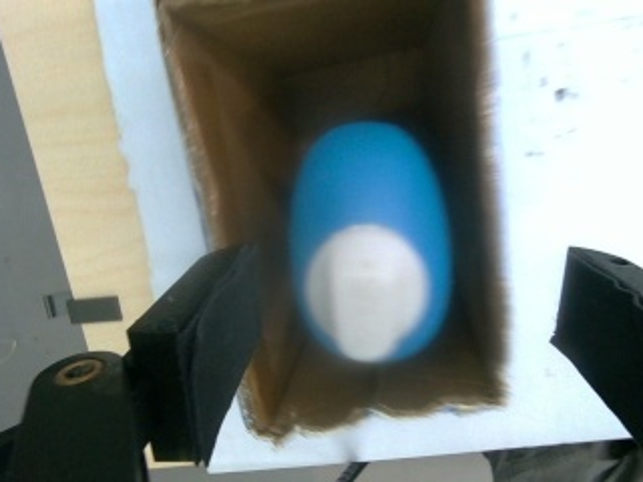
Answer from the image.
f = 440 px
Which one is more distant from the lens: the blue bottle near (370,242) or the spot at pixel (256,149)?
The spot at pixel (256,149)
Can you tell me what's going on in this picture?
A gripper's two dark jaws are positioned around an open cardboard box holding a rounded blue and white object.
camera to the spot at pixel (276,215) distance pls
0.223 m
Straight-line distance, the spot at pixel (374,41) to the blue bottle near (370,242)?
0.150 m
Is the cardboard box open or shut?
The cardboard box is open at the top.
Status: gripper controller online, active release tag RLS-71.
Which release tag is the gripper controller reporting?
RLS-71
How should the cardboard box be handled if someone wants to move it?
Gently, without crushing its sides.
